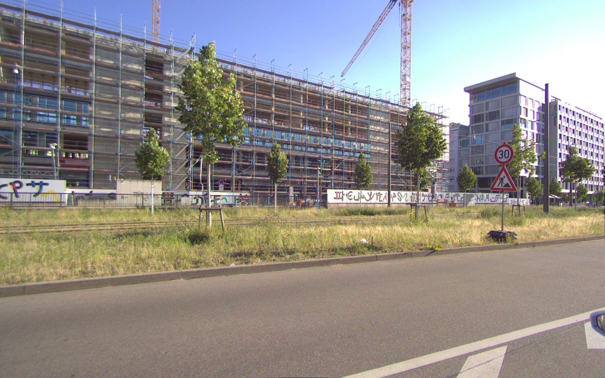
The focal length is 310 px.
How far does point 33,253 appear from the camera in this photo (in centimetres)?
652

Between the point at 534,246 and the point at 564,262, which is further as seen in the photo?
the point at 534,246

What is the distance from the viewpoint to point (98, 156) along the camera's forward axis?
37.5 meters

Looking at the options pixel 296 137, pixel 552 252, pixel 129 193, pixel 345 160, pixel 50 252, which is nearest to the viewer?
pixel 50 252

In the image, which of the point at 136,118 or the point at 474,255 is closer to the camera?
the point at 474,255

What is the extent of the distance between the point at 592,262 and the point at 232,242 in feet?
27.0

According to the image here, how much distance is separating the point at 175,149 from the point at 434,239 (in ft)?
133

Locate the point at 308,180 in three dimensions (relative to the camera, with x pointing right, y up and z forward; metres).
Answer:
(0.72, 1.82, 53.91)

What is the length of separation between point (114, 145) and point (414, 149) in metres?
37.7

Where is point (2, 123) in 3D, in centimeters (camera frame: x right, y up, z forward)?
(-3088, 669, 3173)

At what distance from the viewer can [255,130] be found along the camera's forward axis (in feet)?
152

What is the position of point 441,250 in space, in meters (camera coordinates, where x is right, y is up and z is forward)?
(3.37, -1.41, 7.62)

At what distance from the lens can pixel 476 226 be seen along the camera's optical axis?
39.1 feet

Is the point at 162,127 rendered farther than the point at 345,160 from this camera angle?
No

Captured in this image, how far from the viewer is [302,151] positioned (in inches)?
2100

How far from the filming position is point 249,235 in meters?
8.70

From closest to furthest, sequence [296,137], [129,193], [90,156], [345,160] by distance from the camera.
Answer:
[129,193]
[90,156]
[296,137]
[345,160]

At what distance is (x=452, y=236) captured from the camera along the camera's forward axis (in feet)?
30.2

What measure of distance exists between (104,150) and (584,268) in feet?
139

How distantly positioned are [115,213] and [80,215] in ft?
11.9

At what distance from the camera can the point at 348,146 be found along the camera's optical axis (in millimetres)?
57544

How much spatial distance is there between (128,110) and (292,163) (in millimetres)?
23753

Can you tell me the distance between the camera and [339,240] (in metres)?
8.67
